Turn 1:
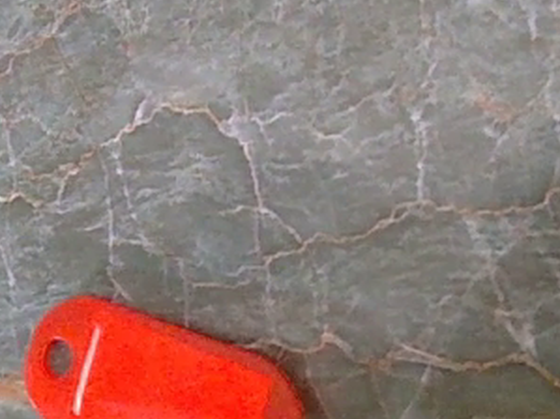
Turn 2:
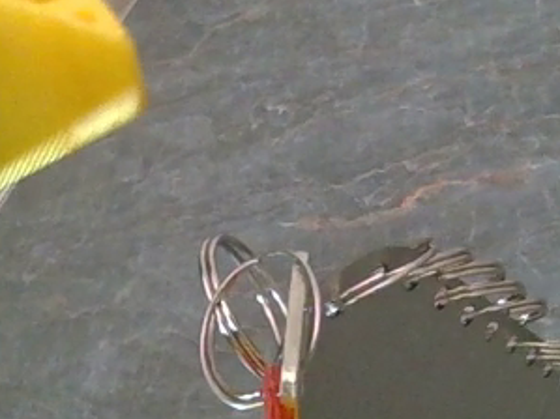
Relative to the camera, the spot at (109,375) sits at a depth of 21.1 inches.
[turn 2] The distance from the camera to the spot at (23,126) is 6.1 inches.
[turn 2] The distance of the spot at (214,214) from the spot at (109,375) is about 5.7 inches.
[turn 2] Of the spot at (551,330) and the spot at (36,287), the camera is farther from the spot at (36,287).
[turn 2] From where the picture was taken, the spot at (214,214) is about 22.5 inches away.
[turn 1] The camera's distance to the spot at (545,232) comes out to 3.5 inches.
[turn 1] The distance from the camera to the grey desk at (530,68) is 3.5 inches.
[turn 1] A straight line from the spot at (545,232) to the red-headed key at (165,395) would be 2.2 inches long.
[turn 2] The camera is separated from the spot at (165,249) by 22.8 inches.
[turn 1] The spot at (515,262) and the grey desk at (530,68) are 0.9 inches apart.
